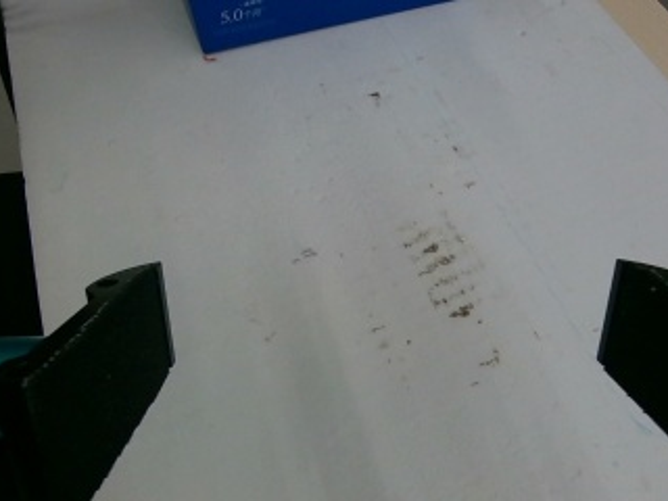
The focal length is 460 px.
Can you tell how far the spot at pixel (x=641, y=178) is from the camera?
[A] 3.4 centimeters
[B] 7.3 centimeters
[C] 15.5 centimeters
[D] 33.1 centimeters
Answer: [D] 33.1 centimeters
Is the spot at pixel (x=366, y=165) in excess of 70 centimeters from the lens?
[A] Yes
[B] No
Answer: [B] No
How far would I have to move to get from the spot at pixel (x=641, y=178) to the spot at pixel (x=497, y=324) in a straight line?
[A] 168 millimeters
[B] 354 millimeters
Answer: [A] 168 millimeters
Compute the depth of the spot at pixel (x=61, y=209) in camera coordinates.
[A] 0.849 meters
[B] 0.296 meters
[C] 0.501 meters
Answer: [B] 0.296 meters
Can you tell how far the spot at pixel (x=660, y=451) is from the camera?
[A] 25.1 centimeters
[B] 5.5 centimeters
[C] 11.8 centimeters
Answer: [A] 25.1 centimeters
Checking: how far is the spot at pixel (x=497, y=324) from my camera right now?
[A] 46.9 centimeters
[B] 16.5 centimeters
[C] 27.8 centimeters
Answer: [C] 27.8 centimeters
